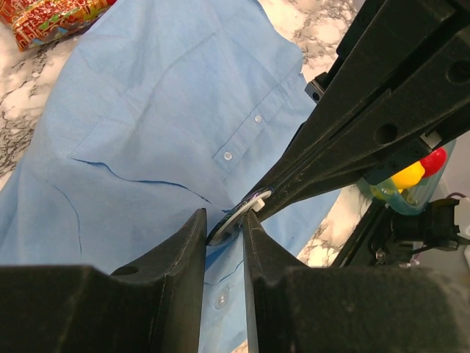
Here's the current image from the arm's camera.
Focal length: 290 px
1. Horizontal direction for moving the shirt fabric located at (177, 102) to the chips bag located at (38, 22)? (left/right)
Left
2. From what you can see on screen, is the shirt fabric located at (177, 102) up or down from the chips bag located at (38, 22)?
Down
